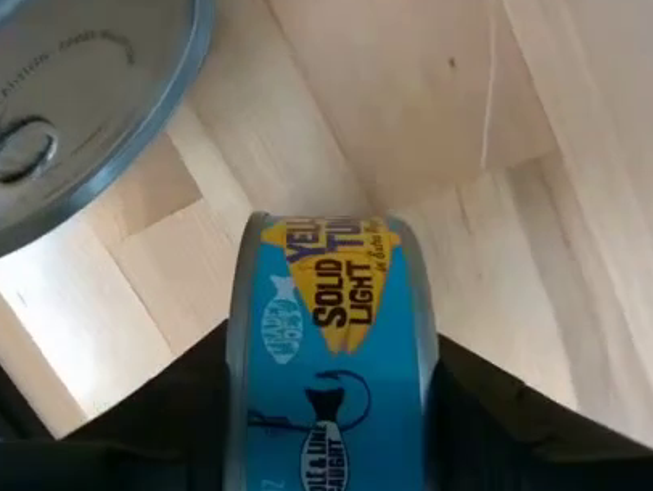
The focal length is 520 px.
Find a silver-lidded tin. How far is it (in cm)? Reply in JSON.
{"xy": [332, 337], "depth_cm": 8.1}
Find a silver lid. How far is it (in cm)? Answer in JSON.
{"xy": [45, 90], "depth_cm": 9.4}
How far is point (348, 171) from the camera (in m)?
0.136
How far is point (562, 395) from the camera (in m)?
0.141
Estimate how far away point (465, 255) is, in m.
0.134
